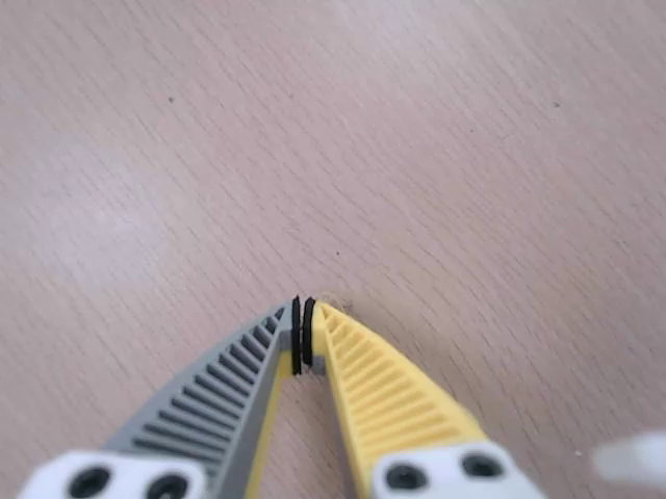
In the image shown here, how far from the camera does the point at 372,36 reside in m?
0.143

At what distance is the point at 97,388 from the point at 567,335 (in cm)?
13.7

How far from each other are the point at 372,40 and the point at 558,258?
85 millimetres

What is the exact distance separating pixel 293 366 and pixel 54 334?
75 mm

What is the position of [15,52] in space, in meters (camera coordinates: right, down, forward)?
(-0.094, -0.058, 0.144)

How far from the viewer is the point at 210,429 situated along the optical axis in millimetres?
83

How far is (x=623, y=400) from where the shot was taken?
0.136m

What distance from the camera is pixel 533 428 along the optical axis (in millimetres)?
136

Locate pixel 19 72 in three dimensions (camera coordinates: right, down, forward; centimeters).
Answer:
(-9.2, -5.2, 14.4)

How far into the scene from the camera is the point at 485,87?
0.141 meters

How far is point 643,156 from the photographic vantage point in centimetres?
13.9

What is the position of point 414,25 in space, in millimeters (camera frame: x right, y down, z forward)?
(28, -65, 142)

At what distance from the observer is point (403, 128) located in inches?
5.55

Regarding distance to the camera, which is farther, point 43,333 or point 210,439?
point 43,333

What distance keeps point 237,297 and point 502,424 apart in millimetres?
84

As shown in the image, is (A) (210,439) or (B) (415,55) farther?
(B) (415,55)

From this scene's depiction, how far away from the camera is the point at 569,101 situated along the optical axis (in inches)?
5.52

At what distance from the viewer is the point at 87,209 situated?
0.464 feet

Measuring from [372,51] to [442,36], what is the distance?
0.022 meters

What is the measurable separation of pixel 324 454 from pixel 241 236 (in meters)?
0.067
